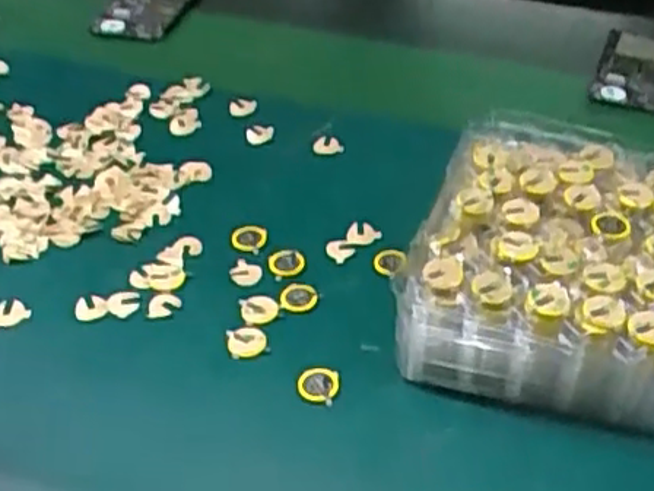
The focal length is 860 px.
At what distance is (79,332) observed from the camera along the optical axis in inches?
18.97

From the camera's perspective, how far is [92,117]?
0.624m

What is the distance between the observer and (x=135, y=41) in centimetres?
73.0

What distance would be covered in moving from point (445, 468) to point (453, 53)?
0.467m

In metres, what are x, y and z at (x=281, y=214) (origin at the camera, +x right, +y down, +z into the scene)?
(-0.028, -0.020, 0.549)

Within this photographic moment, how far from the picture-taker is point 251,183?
0.577 meters

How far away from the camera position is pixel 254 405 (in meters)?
0.441

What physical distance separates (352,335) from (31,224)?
214 millimetres

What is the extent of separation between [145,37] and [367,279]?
13.53 inches

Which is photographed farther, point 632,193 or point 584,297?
point 632,193

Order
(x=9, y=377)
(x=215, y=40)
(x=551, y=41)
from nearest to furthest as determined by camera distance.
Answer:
(x=9, y=377)
(x=215, y=40)
(x=551, y=41)

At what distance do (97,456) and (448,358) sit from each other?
0.174 meters

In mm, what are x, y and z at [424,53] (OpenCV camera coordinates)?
(84, -165, 728)

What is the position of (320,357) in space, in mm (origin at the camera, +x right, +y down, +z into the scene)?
(-3, 59, 455)

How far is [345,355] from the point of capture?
454mm

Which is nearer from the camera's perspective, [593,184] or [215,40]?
[593,184]

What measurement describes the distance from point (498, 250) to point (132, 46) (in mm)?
428

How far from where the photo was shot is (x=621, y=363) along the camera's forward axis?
387mm

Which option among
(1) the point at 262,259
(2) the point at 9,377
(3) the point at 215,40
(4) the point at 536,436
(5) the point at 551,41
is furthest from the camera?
(5) the point at 551,41

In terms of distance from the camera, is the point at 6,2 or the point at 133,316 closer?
the point at 133,316

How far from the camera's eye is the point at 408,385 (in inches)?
17.40

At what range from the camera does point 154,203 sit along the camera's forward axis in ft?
1.823

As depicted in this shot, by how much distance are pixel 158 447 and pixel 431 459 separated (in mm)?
131
